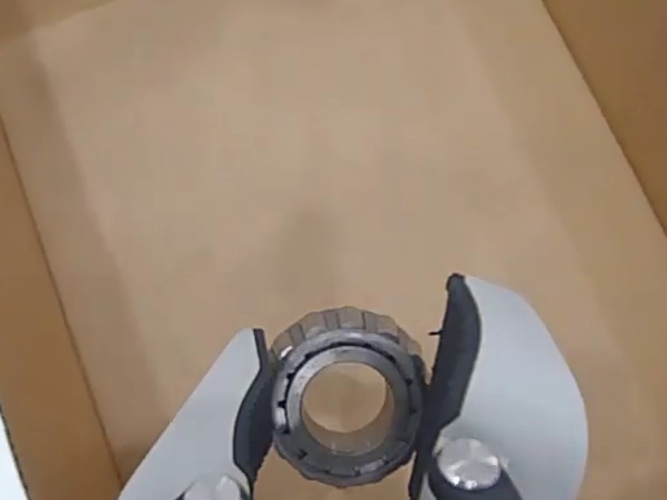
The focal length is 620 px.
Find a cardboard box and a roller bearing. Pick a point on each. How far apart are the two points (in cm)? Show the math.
Cardboard box: pixel (288, 97), depth ≈ 21.4 cm
Roller bearing: pixel (343, 336), depth ≈ 11.7 cm
Offset in the image plane ≈ 8.3 cm
Depth offset = 21.4 - 11.7 = 9.7 cm
Distance = √(offset in the image plane² + depth offset²) = √(8.3² + 9.7²) = 12.8 cm
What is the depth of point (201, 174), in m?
0.21
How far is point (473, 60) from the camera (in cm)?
21.5
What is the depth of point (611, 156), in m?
0.21
